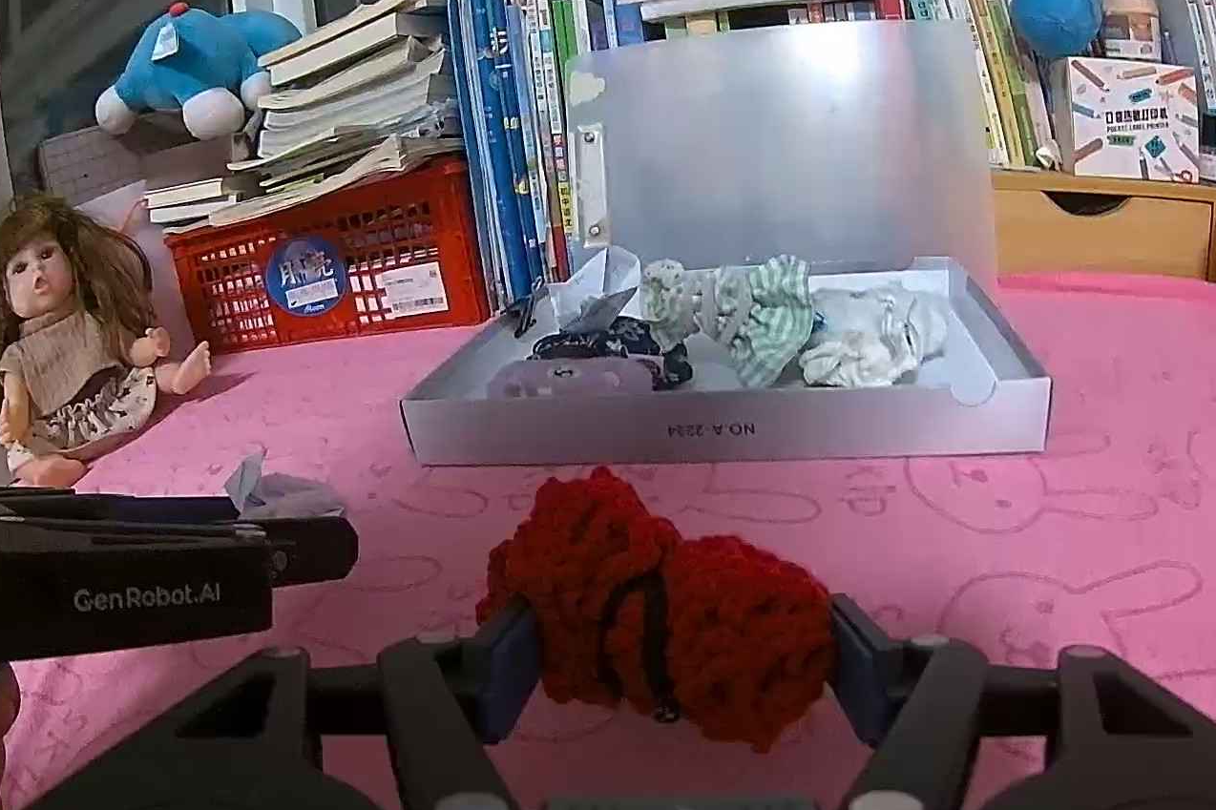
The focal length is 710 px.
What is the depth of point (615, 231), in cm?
52.5
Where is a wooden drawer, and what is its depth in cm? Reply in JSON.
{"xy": [1047, 231], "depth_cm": 47.9}
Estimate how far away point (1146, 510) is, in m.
0.237
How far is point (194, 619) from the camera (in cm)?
11.1
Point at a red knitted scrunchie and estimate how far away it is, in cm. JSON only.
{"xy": [713, 631], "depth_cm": 12.4}
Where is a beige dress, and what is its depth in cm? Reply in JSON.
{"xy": [93, 399], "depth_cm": 43.7}
